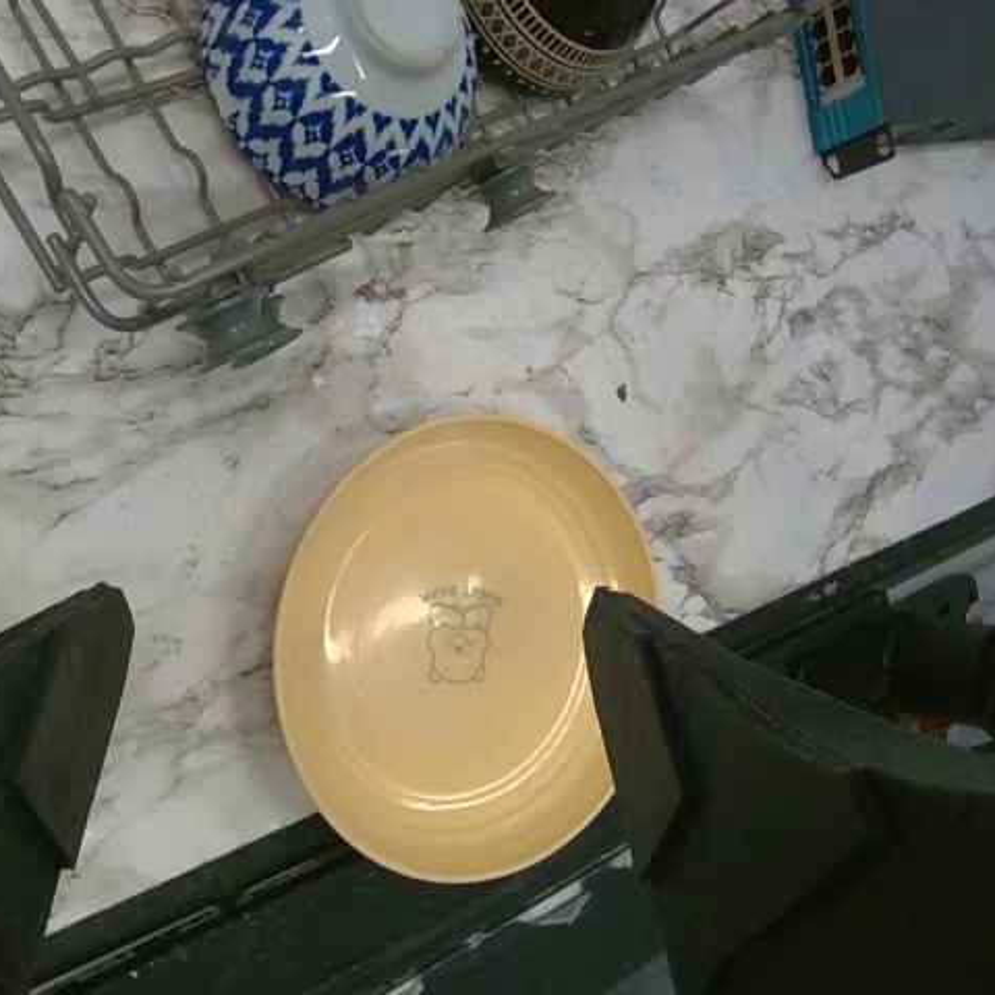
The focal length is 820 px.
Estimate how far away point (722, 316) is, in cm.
46.3
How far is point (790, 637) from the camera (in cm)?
48.7
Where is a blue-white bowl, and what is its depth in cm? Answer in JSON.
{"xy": [340, 94], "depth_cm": 29.1}
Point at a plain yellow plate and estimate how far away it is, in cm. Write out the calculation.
Pixel: (438, 724)
Edges: (407, 873), (509, 420)
Apparent span = √((509 − 407)² + (873 − 420)²) = 464 px
Physical span ≈ 19.5 cm
Distance from the camera = focal length × physical span ÷ apparent span = 820 × 19.5 ÷ 464 = 34.5 cm
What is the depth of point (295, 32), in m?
0.284
